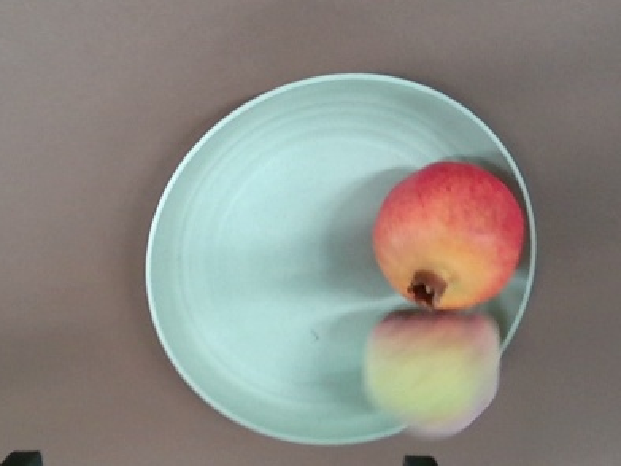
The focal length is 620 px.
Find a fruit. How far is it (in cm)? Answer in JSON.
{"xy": [450, 226], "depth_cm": 29.9}
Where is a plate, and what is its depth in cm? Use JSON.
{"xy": [267, 287], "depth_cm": 37.5}
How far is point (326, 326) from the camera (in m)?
0.385
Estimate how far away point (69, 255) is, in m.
0.368
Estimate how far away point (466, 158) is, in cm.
34.8
